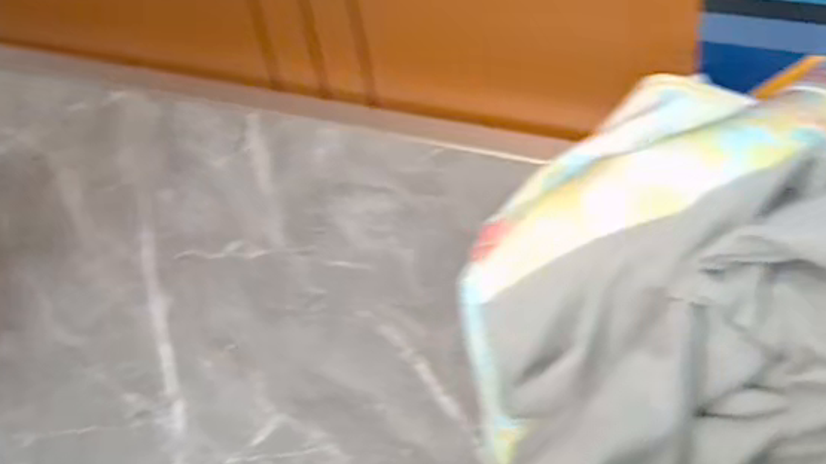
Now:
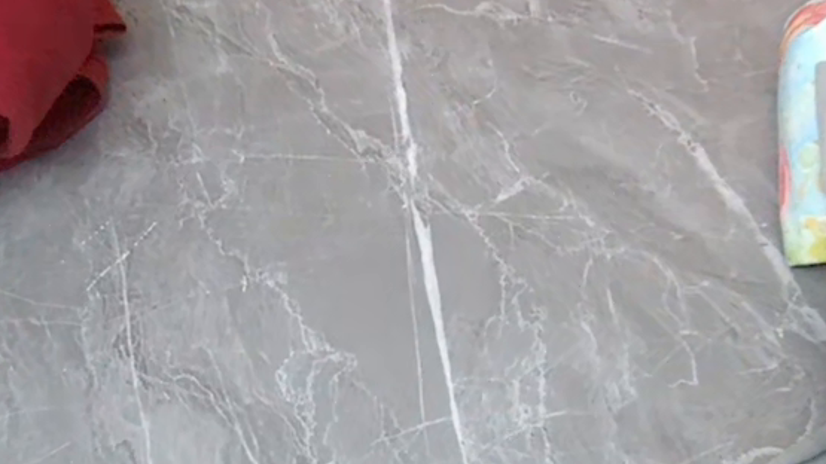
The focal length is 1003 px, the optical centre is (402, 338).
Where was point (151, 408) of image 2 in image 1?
out of view
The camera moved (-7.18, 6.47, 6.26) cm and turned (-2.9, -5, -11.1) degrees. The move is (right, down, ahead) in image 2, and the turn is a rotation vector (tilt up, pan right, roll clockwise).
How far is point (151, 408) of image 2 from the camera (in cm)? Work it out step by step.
Same point in image 1: out of view, so can't triangulate
Estimated depth: about 36.0 cm
